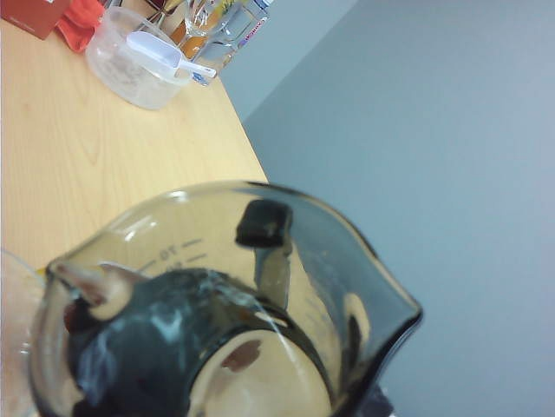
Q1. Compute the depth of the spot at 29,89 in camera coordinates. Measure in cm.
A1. approximately 47.1 cm

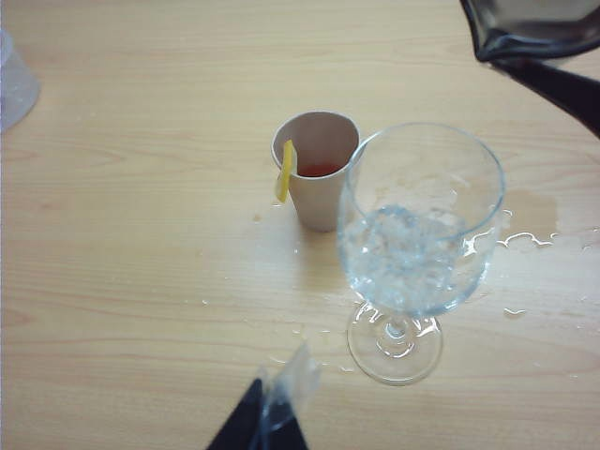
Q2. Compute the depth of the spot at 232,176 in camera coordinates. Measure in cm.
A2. approximately 45.8 cm

